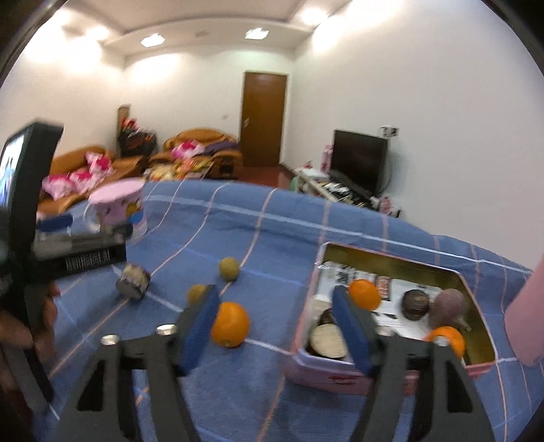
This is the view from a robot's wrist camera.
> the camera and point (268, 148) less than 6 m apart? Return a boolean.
true
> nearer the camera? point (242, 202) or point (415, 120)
point (242, 202)
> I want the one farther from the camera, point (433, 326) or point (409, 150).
point (409, 150)
